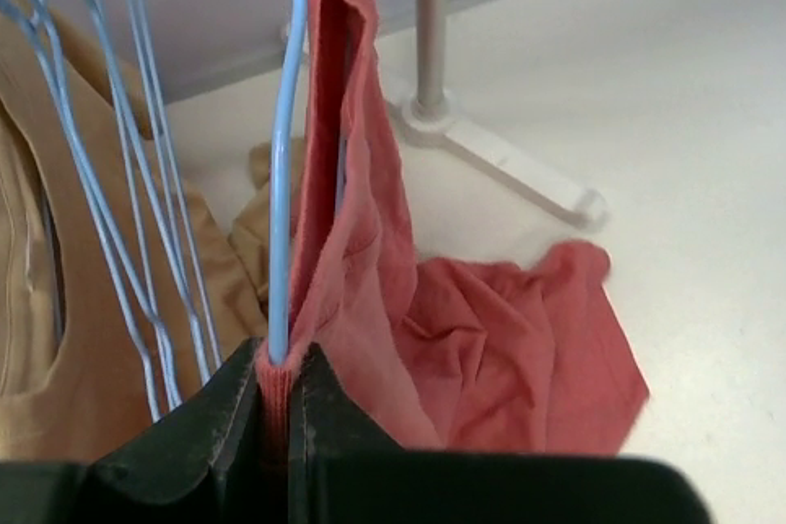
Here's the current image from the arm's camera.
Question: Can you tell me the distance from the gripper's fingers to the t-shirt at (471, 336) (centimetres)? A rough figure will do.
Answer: The distance separating the t-shirt at (471, 336) from the fingertips is 41 centimetres.

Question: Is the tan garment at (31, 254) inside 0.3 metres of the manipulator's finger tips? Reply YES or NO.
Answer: YES

